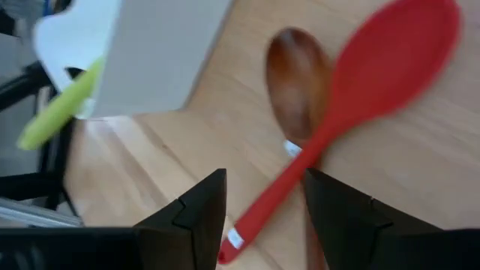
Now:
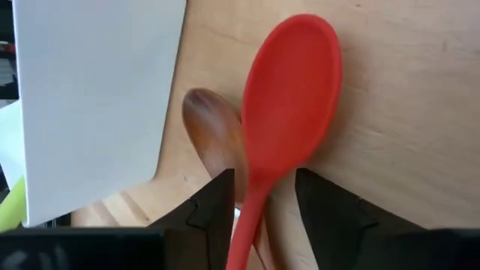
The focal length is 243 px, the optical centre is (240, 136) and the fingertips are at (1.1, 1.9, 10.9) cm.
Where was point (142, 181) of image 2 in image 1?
[167, 109]
